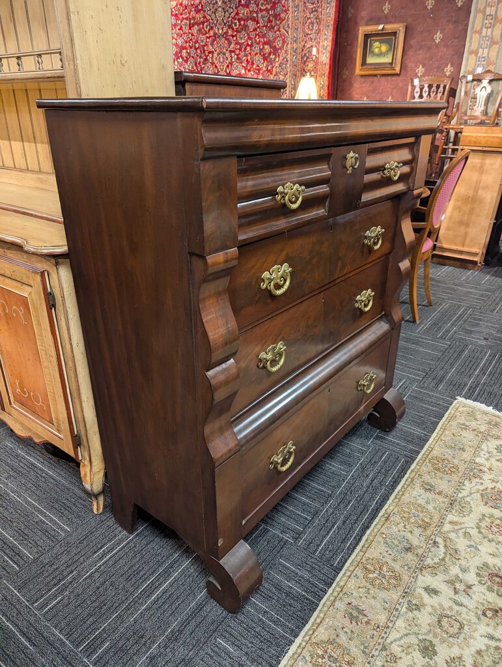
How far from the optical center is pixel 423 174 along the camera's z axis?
1708 mm

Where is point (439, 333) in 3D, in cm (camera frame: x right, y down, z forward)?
(119, 0, 299)

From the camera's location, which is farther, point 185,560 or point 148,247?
point 185,560

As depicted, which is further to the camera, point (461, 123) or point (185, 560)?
point (461, 123)

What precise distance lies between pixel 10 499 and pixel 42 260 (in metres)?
0.94

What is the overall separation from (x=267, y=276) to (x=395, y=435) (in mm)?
1240

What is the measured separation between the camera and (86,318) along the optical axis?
4.38 feet

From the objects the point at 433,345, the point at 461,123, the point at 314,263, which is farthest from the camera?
the point at 461,123

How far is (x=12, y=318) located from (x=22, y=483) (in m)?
0.67

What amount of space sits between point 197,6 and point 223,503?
16.5ft

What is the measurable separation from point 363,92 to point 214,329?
219 inches

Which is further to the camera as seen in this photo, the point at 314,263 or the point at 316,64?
the point at 316,64

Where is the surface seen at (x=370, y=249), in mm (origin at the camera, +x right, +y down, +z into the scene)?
(408, -287, 1610)

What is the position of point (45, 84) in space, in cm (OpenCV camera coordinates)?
(-81, -98, 186)

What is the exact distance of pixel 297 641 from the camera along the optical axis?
1.25 meters

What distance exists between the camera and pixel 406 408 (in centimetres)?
226

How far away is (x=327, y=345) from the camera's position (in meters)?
1.56

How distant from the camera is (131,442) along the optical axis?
1371 millimetres

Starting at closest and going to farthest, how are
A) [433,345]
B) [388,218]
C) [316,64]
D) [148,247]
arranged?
[148,247]
[388,218]
[433,345]
[316,64]

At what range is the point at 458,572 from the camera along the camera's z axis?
4.73 ft

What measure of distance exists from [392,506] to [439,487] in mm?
220

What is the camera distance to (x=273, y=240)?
115cm

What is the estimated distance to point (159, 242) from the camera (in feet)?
3.30
